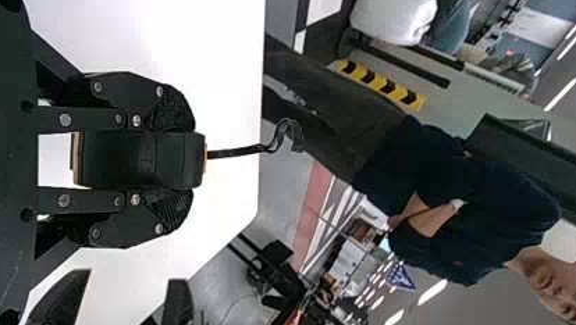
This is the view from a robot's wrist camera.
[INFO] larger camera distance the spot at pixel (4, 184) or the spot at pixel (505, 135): the spot at pixel (505, 135)
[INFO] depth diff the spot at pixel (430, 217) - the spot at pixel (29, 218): 79.6 centimeters
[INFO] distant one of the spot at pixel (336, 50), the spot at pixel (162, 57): the spot at pixel (336, 50)
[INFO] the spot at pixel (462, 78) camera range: 253.9 centimeters
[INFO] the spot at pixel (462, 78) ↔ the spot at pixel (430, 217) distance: 214.8 centimeters
